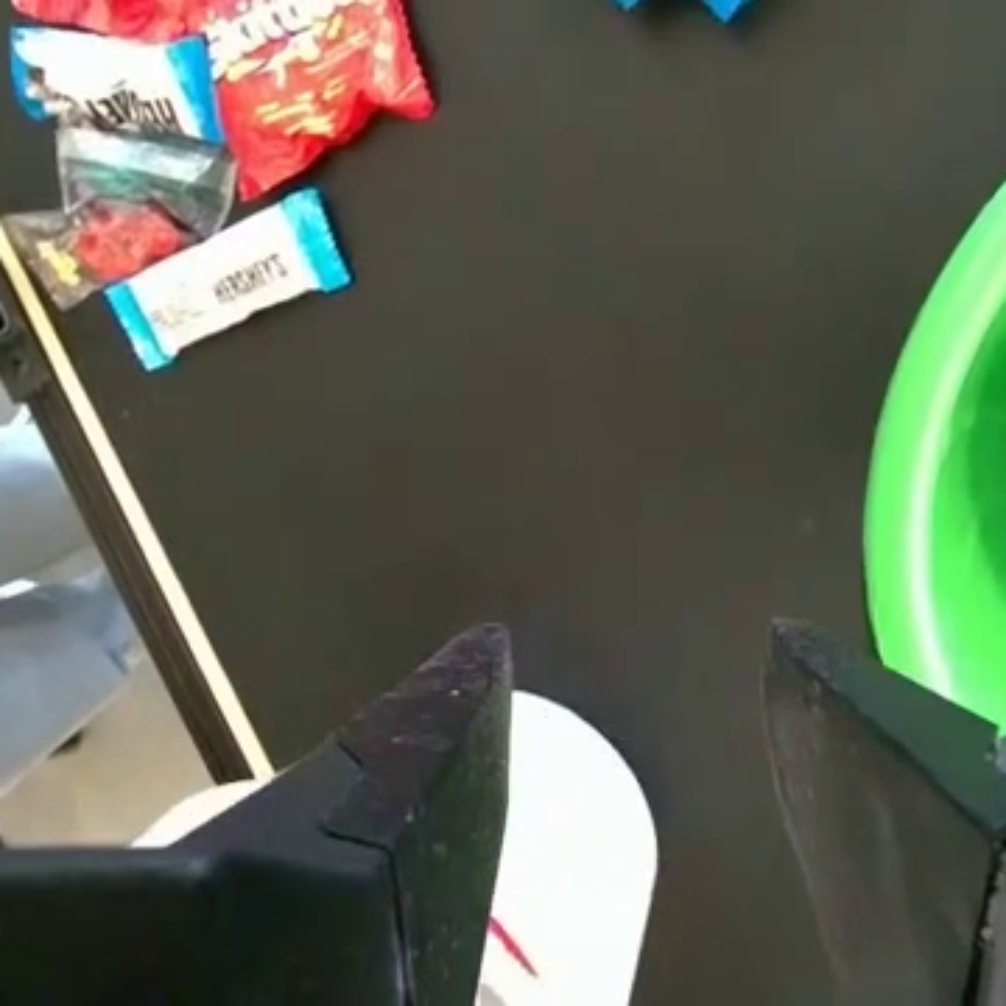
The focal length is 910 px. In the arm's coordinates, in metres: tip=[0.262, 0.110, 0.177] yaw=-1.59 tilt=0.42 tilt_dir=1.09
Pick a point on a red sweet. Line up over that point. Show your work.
Red sweet: at (314, 60)
Where the gripper would land: (827, 468)
Gap right in the image ≈ -0.167 m
Gap up in the image ≈ 0.129 m
Image right, in the arm's axes = (cos(yaw), sin(yaw)) = (cos(-1.59), sin(-1.59)) = (-0.019, -1.000)
Image up, in the arm's axes = (-sin(yaw), cos(yaw)) = (1.000, -0.019)
Move = gap right × image right + gap up × image up = -0.167 × (-0.019, -1.000) + 0.129 × (1.000, -0.019) = (0.132, 0.165) m
New position = tip + move = (0.262, 0.110) + (0.132, 0.165) = (0.394, 0.275) m
Distance to move = √(0.132² + 0.165²) = 0.211 m
Lined up already (within 0.02 m)? 0.211 ≥ 0.02, so no
